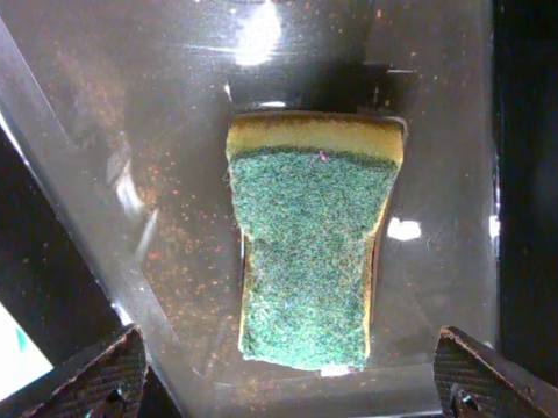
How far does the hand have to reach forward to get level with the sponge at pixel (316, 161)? 4 centimetres
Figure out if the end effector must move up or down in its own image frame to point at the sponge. up
